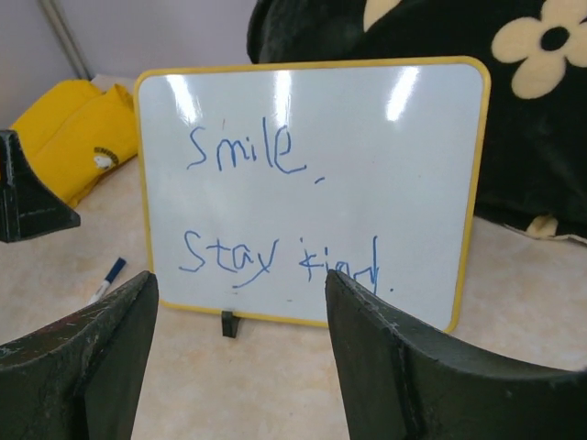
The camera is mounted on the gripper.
Is the whiteboard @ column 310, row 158 beyond where the jaws end up after a 10 centimeters advance along their pointing direction? True or false?
Answer:
true
Left of the end effector or right of it, where's the whiteboard?
Answer:
right
